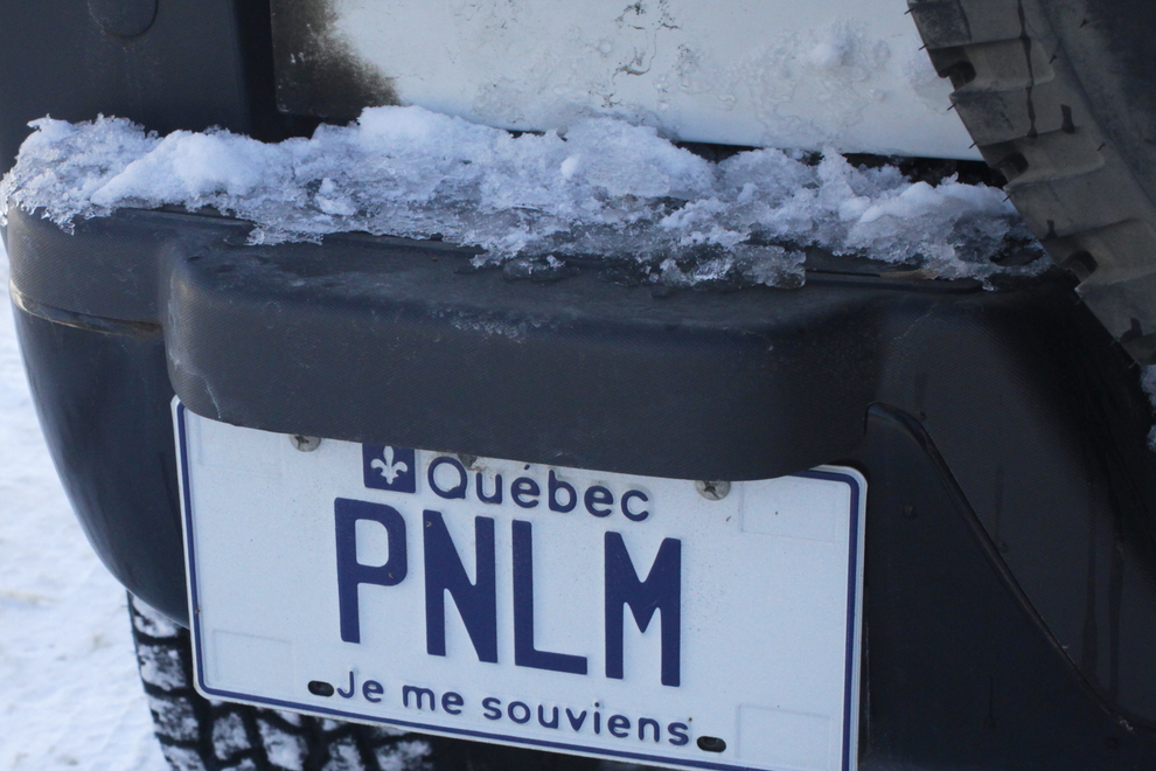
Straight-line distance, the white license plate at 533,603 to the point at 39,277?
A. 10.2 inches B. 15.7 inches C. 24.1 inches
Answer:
A
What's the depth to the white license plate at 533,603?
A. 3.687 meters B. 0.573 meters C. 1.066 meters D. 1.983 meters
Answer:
C
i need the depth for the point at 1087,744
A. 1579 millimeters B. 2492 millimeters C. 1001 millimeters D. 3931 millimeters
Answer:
C
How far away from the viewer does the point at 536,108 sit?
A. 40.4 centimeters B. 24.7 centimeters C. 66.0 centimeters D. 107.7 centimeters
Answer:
D
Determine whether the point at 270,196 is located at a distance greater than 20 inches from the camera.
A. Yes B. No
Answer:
A
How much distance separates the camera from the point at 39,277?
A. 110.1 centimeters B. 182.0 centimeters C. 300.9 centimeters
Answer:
A
